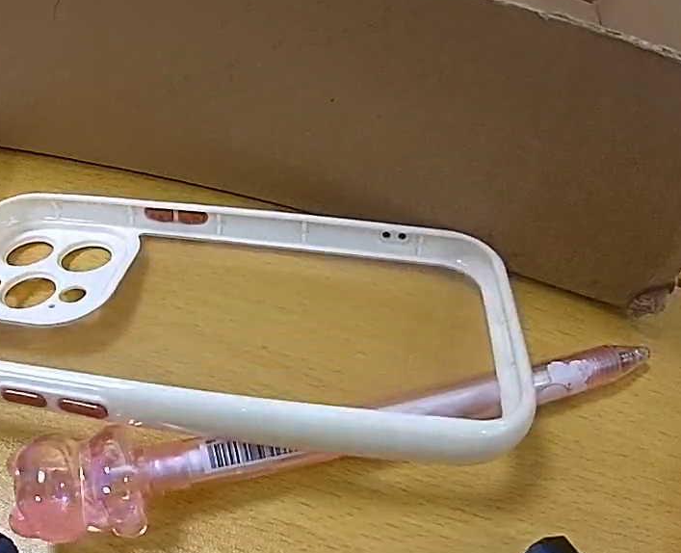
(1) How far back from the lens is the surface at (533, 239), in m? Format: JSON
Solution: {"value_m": 0.156}
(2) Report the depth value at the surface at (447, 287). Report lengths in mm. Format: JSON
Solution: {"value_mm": 167}
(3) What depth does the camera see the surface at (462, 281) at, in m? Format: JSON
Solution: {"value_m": 0.169}
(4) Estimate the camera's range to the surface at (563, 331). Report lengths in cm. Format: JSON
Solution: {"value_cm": 15.9}
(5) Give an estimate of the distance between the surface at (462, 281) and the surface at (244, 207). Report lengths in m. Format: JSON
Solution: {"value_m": 0.070}
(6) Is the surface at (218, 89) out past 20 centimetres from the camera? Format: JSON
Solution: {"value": false}
